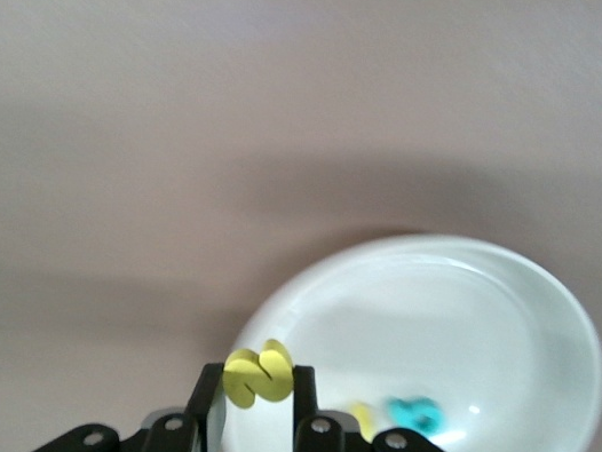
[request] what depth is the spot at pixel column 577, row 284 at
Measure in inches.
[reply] 9.4
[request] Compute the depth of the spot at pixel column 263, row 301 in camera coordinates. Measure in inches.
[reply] 9.2
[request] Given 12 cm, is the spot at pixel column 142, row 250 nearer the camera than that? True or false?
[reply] false
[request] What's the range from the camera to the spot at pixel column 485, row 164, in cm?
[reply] 21.8
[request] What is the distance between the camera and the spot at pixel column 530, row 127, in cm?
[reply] 21.4
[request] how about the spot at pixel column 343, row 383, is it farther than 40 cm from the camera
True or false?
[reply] false
